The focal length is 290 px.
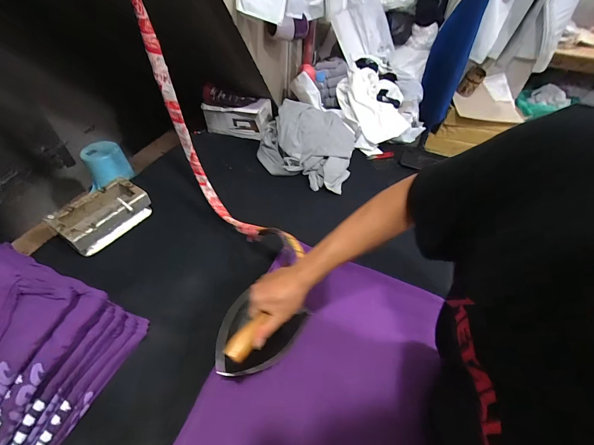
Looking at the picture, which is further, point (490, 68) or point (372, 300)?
point (490, 68)

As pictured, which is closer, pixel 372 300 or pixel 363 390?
pixel 363 390

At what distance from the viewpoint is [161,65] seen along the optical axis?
59.5cm

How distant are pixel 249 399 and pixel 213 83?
95.3cm

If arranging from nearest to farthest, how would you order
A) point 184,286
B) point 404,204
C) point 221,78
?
point 404,204 < point 184,286 < point 221,78

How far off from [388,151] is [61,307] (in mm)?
1041

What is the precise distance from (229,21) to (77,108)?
819mm

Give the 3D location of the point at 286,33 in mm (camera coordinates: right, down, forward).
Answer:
(-31, -552, 852)

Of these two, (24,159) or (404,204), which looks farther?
(24,159)

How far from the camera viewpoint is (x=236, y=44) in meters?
0.82

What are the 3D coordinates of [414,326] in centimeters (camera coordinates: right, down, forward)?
(26.4, 23.4, 65.6)

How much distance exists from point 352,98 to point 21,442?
3.999ft

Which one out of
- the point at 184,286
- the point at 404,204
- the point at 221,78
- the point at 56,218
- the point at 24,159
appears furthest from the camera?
the point at 24,159

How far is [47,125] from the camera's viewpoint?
1094 mm

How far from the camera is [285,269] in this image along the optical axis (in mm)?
521

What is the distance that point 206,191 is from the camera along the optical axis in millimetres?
811

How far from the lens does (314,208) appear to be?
1131mm

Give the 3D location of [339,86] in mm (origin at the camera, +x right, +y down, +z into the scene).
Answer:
(164, -527, 1134)

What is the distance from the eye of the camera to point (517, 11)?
137.0 cm

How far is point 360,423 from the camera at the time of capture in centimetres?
53.2

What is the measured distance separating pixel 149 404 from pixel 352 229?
474 mm

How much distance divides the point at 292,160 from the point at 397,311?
566mm

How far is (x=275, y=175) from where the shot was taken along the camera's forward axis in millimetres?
1024
